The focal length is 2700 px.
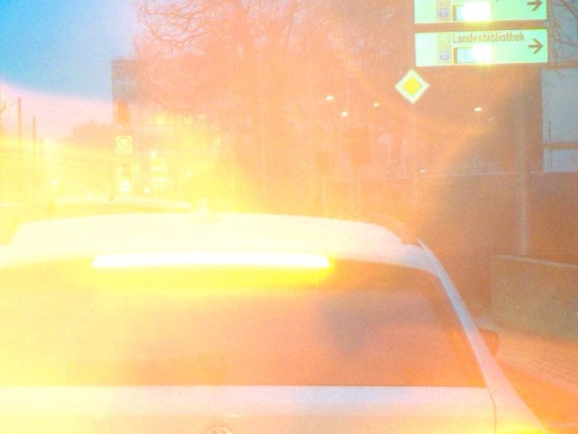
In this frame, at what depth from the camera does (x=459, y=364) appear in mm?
6217

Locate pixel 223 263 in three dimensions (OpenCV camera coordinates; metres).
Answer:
(-0.15, 0.11, 6.32)

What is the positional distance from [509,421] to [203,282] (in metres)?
0.77

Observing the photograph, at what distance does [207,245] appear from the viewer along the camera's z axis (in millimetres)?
6351

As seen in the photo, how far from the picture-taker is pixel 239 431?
6109 mm

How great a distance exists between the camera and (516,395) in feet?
20.3

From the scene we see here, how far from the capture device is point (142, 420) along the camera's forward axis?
20.1ft

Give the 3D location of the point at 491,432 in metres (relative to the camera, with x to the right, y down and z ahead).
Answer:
(0.46, 0.49, 6.20)

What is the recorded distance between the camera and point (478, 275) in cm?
620

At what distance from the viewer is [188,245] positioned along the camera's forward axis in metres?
6.33

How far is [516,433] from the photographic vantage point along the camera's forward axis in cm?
617

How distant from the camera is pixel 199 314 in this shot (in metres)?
6.18

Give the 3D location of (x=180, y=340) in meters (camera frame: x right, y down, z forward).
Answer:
(-0.25, 0.28, 6.16)
